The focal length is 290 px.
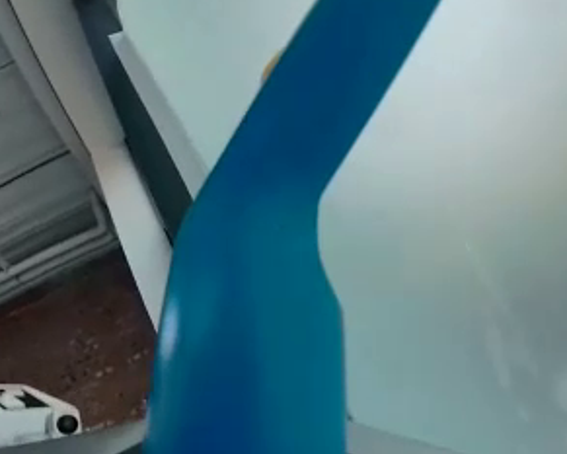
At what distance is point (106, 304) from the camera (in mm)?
2174

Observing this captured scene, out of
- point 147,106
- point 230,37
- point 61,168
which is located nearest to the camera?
point 230,37

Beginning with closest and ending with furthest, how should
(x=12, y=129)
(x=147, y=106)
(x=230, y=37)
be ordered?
(x=230, y=37) < (x=147, y=106) < (x=12, y=129)

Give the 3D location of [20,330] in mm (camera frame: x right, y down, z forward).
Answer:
(-2327, 886, 1885)

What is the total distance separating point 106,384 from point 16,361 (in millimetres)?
912

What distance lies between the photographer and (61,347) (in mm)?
1920

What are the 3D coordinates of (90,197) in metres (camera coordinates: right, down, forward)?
(-1.618, -0.279, 2.162)

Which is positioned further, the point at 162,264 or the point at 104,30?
the point at 162,264

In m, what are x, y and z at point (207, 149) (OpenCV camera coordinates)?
(-0.137, -0.145, 0.521)

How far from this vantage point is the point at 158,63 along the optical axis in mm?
597

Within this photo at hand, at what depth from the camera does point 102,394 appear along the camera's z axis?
183.7 cm

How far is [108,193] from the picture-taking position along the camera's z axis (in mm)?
1478

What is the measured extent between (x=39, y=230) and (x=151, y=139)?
2455 mm

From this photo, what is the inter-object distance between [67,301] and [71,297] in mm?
50

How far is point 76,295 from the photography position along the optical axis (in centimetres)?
215.3

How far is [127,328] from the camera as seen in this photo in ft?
6.99

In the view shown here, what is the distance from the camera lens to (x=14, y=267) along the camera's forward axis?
69.49 inches

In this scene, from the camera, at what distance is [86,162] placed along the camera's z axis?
5.582 feet

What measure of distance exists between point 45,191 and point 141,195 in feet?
3.71

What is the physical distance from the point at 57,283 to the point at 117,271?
1.983 feet

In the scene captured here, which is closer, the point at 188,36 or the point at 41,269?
the point at 188,36

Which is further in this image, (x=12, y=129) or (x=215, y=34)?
(x=12, y=129)

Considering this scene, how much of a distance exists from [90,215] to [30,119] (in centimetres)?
103.2
